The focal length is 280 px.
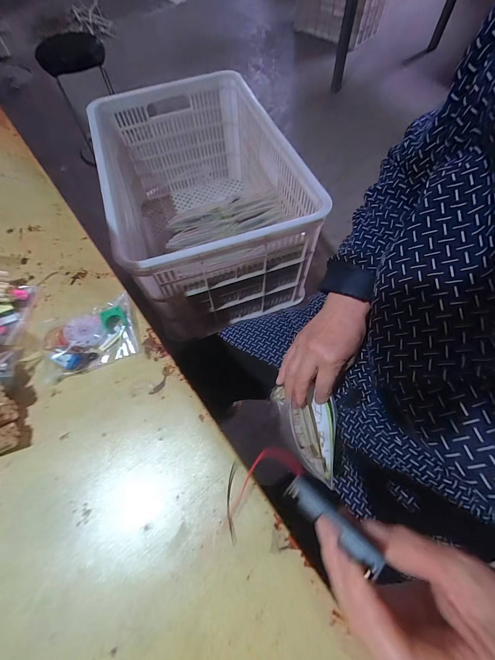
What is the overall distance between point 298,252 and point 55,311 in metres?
0.461

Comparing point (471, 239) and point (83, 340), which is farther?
point (83, 340)

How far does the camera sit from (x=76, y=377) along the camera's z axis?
0.295 m

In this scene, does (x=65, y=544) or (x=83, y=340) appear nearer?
(x=65, y=544)

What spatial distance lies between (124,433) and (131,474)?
0.121 ft

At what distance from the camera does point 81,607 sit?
219 millimetres

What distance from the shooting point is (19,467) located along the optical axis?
0.260 m

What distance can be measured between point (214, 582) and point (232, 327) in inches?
14.83

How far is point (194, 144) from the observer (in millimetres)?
888

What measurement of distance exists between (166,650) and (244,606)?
6.3cm

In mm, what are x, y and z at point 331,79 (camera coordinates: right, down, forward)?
(599, -1792, 1973)

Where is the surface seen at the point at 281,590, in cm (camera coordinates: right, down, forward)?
(2.7, 20.1, 21.8)

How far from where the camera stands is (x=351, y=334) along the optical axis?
0.335 meters

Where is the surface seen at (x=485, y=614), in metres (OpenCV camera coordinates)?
(0.124, 0.148, 0.148)

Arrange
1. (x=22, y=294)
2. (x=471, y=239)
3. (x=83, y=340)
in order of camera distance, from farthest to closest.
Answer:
(x=22, y=294) → (x=83, y=340) → (x=471, y=239)

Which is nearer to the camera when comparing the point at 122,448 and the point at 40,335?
the point at 122,448

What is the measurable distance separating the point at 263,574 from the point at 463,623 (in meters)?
0.132

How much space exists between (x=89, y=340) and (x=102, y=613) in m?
0.229

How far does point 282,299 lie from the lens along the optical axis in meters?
0.759

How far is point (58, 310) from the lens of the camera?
0.332 meters

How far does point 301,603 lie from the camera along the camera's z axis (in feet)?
0.705

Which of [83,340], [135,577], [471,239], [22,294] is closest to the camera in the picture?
[471,239]

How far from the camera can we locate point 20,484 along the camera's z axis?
25.4cm
